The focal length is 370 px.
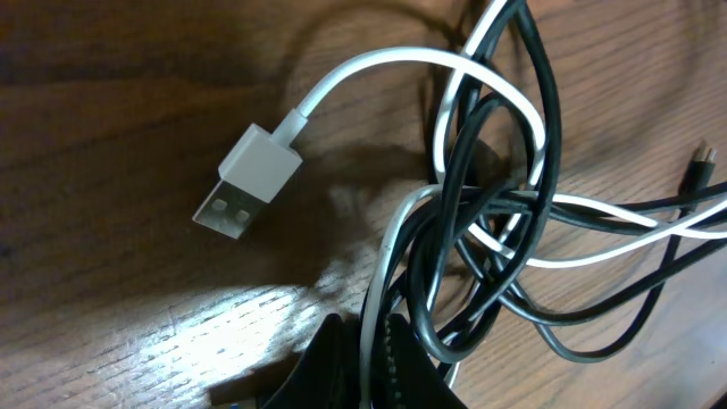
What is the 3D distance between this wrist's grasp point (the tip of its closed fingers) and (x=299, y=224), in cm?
3.4

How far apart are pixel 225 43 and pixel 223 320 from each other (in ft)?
0.230

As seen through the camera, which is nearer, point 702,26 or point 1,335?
point 1,335

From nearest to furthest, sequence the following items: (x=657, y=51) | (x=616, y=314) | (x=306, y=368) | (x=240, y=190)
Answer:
(x=306, y=368), (x=240, y=190), (x=657, y=51), (x=616, y=314)

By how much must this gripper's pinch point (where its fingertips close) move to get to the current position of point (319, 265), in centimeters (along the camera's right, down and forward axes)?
(-1.3, -1.6, 1.3)

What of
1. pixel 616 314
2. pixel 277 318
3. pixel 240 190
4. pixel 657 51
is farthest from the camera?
pixel 616 314

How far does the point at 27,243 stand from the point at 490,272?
12.6 cm

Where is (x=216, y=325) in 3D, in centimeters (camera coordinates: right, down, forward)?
(-4.1, 3.3, 10.0)

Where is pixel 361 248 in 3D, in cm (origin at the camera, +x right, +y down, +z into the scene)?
(-0.1, 1.3, 11.3)

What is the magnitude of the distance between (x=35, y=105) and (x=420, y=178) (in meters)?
0.092

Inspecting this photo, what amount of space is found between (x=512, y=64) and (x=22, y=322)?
146 mm

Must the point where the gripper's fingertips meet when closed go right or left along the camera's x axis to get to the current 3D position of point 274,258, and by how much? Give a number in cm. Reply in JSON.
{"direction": "left", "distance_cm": 2.4}

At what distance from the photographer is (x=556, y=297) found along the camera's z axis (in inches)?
6.71

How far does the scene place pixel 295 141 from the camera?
0.308 ft

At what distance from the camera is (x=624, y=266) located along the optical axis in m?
0.190

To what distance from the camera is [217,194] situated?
86 mm

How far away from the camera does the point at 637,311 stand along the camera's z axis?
0.214m

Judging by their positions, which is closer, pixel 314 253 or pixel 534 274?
pixel 314 253

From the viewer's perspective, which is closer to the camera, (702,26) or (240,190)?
(240,190)

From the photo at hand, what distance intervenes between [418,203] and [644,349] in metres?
0.225

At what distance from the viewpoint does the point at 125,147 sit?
3.06 inches

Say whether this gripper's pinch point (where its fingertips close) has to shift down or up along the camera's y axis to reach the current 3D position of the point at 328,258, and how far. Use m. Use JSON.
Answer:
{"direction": "up", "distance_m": 0.018}

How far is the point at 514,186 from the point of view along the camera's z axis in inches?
4.86

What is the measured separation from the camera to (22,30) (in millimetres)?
66

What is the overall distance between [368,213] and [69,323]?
78 millimetres

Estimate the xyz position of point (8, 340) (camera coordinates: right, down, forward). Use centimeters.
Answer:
(-7.8, 2.9, 7.9)

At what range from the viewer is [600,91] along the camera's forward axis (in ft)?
0.458
